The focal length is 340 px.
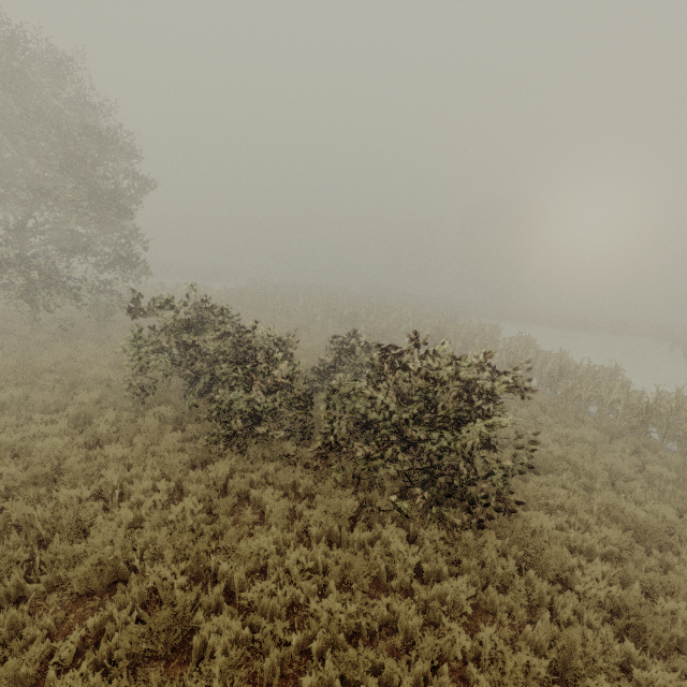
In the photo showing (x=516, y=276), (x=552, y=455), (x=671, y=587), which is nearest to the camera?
(x=671, y=587)

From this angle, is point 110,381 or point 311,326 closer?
point 110,381

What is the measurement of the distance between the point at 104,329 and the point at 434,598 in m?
19.6

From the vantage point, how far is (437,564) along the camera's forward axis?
18.5 feet

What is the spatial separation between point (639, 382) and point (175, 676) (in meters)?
27.3

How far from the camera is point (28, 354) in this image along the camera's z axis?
1299cm

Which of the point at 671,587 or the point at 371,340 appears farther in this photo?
the point at 371,340

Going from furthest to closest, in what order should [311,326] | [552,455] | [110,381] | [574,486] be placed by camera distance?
[311,326], [110,381], [552,455], [574,486]

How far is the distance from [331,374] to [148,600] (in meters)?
7.10

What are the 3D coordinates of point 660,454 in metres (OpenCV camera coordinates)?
(9.52, 3.33, 10.30)

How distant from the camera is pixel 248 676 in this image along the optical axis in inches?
162

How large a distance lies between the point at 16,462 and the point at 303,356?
11.1 meters

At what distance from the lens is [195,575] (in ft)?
17.3

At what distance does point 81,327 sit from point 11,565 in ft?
51.8

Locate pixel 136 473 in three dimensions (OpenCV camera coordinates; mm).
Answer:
(-4241, 2677, 7051)

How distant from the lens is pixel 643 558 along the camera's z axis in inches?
245

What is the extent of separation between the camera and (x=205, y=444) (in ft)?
26.3

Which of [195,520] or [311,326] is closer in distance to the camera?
[195,520]

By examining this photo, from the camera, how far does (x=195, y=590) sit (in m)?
4.88
